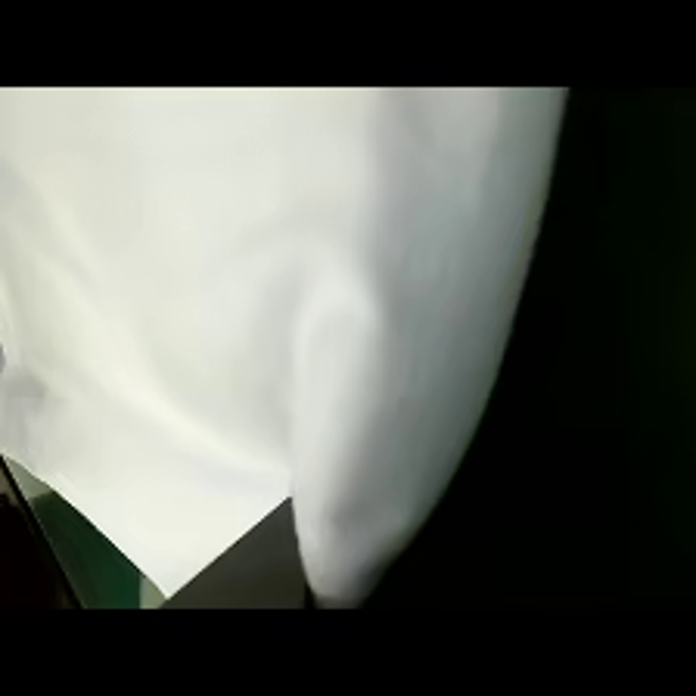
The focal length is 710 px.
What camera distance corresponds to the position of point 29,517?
54.9 cm

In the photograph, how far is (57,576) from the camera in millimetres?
531

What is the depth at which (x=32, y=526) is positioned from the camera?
21.45 inches
